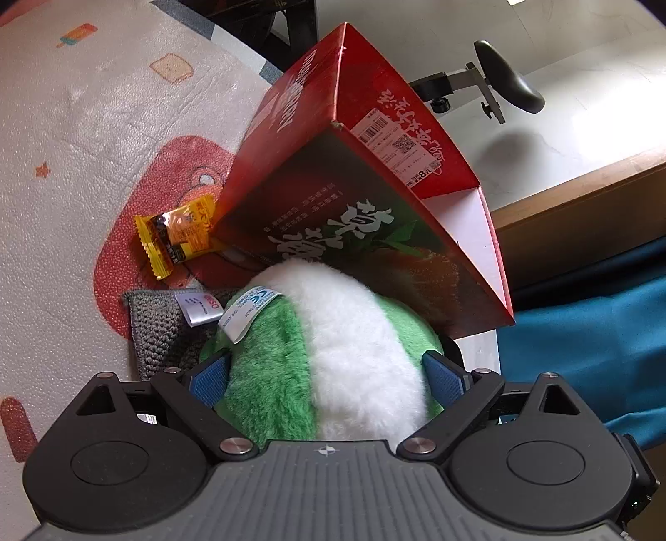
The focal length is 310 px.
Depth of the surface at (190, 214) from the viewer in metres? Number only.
0.192
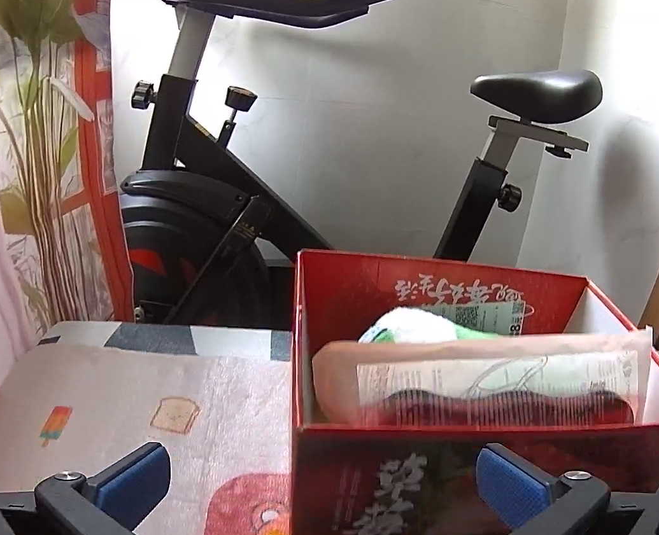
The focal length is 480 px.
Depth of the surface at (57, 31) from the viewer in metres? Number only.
0.453
